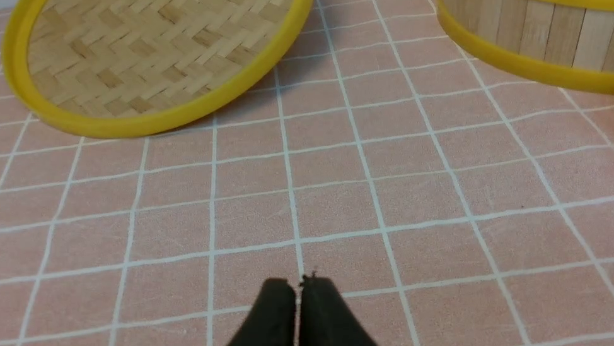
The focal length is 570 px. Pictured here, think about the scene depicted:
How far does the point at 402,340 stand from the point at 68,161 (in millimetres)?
248

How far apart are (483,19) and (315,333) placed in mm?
371

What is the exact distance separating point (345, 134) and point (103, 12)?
0.250 meters

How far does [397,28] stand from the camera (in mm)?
477

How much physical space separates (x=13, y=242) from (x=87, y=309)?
0.075m

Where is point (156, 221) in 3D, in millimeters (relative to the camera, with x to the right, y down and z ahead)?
(-88, 28, 328)

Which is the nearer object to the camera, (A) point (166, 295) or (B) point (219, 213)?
(A) point (166, 295)

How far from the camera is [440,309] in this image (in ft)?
0.893

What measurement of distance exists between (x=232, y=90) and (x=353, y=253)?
5.83 inches

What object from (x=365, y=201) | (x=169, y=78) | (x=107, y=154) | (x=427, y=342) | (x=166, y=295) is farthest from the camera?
(x=169, y=78)

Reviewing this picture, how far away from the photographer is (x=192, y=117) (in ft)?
1.263

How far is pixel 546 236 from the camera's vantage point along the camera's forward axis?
30.0cm

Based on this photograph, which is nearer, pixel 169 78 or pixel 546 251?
pixel 546 251

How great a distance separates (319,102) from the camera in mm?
407

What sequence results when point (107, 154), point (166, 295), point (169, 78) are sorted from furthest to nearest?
point (169, 78) → point (107, 154) → point (166, 295)

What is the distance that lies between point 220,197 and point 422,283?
0.129 metres

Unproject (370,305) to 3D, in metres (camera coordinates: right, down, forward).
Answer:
(0.031, 0.064, 0.276)

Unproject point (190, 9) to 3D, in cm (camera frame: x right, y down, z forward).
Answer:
(-9.7, -13.6, 47.2)

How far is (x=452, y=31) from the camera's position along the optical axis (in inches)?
17.77

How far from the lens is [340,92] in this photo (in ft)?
1.361

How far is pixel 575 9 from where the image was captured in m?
0.362

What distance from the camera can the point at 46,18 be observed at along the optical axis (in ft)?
1.553

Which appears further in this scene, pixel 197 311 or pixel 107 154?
pixel 107 154
